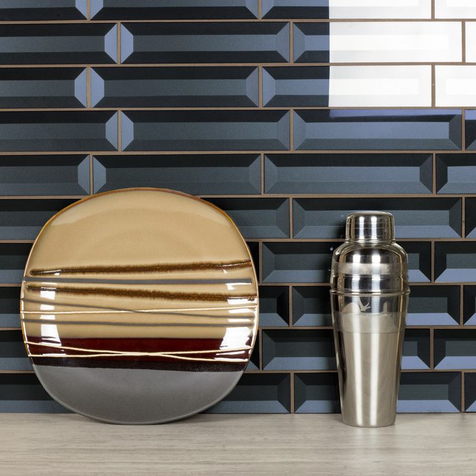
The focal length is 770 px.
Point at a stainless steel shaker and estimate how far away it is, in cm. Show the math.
Pixel: (369, 318)
Edge pixels: (367, 425), (369, 211)
Apparent size = √((369 - 367)² + (425 - 211)²) = 214 px
Real size ≈ 23.8 cm
Distance from the camera = focal length · real size / apparent size = 770 · 23.8 / 214 = 85.6 cm
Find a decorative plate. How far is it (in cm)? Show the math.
Pixel: (139, 306)
Edge pixels: (36, 374), (242, 238)
Apparent size = √((242 - 36)² + (374 - 238)²) = 247 px
Real size ≈ 28.5 cm
Distance from the camera = focal length · real size / apparent size = 770 · 28.5 / 247 = 88.8 cm
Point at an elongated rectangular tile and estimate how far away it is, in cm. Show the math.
Pixel: (400, 208)
Edge pixels: (292, 216), (460, 217)
Apparent size = √((460 - 292)² + (217 - 216)²) = 168 px
Real size ≈ 20.6 cm
Distance from the camera = focal length · real size / apparent size = 770 · 20.6 / 168 = 94.4 cm
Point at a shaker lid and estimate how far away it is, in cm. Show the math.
Pixel: (370, 226)
Edge pixels: (345, 226), (394, 226)
Apparent size = 394 - 345 = 49 px
Real size ≈ 5.6 cm
Distance from the camera = focal length · real size / apparent size = 770 · 5.6 / 49 = 88.0 cm
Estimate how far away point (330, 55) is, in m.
0.944
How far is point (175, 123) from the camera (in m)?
0.947
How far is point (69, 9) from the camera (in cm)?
94.5
